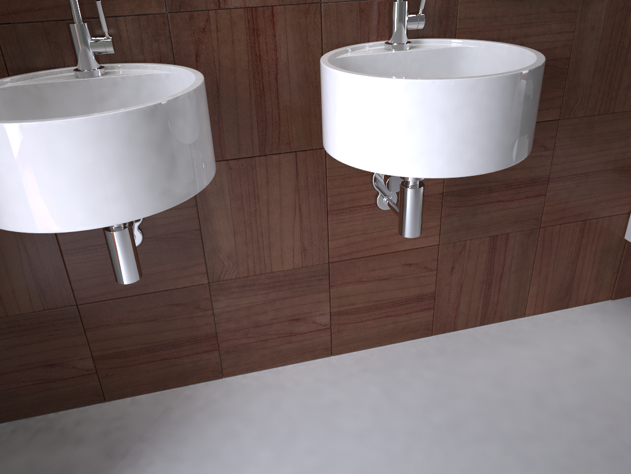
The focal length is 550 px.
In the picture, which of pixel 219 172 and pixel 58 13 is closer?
pixel 58 13

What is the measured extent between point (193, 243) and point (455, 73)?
0.72 metres

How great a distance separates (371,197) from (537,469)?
2.41 feet

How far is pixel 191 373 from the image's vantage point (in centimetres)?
150

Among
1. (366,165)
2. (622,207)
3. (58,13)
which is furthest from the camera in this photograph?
(622,207)

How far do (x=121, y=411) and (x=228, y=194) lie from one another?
65cm

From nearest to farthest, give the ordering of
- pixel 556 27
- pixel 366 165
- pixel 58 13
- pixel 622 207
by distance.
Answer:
pixel 366 165
pixel 58 13
pixel 556 27
pixel 622 207

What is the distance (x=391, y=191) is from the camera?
133 cm

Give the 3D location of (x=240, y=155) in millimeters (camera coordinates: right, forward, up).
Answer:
(-173, 1250, 187)

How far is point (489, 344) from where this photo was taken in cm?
162

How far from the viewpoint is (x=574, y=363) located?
5.02 ft

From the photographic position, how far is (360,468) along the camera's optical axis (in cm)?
125

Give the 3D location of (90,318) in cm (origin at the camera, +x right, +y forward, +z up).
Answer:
(-55, 134, -20)

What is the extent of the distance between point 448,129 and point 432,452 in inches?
31.0

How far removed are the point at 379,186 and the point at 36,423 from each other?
3.52ft

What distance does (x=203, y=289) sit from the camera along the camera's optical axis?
139 cm

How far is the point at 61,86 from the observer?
102 cm

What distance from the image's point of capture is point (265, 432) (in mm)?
1356

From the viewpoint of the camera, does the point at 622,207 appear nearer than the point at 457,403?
No

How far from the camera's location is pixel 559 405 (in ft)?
4.59

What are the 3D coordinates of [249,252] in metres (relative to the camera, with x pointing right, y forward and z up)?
(-0.16, 1.37, -0.04)

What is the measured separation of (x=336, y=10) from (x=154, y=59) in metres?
0.39

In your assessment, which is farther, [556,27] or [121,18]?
[556,27]
